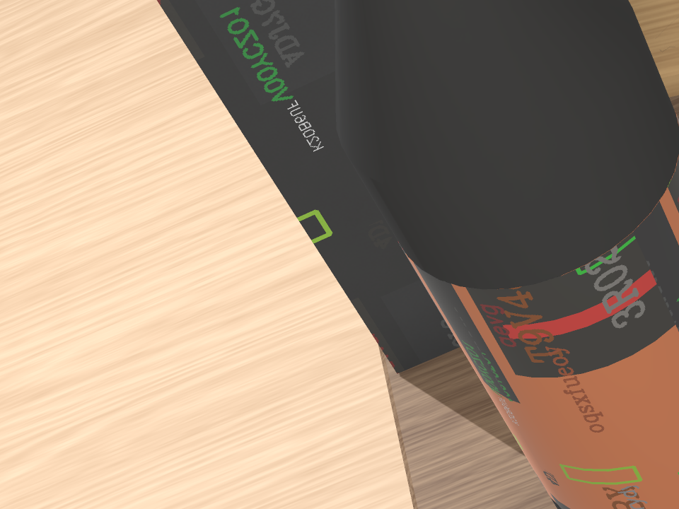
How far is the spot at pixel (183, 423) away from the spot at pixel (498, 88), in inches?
51.2 in
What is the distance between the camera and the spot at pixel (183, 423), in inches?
66.1 in
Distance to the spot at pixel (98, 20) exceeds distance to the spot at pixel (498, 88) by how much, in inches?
69.8 in
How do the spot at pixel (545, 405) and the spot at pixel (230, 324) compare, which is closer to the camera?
the spot at pixel (545, 405)
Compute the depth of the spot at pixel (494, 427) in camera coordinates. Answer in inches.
24.1 in
